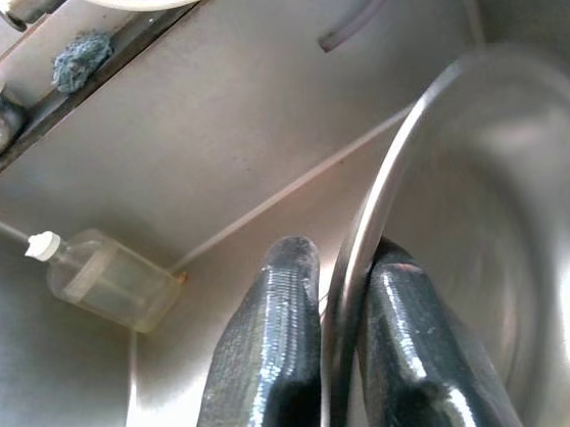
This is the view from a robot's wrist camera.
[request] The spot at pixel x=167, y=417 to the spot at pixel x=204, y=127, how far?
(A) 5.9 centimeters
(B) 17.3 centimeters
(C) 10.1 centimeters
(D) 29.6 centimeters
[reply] D
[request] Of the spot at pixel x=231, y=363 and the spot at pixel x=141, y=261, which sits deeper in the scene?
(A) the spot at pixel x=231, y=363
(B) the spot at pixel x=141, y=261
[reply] B
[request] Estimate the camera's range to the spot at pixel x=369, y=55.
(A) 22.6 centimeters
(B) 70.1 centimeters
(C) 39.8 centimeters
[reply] C
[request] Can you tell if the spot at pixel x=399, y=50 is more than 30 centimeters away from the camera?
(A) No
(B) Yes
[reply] B
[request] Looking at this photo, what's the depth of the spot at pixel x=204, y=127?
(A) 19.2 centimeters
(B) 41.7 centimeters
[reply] B
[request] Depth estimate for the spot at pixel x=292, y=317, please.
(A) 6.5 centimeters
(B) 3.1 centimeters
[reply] A
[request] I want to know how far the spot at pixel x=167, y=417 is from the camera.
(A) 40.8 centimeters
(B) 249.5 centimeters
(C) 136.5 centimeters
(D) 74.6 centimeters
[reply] A
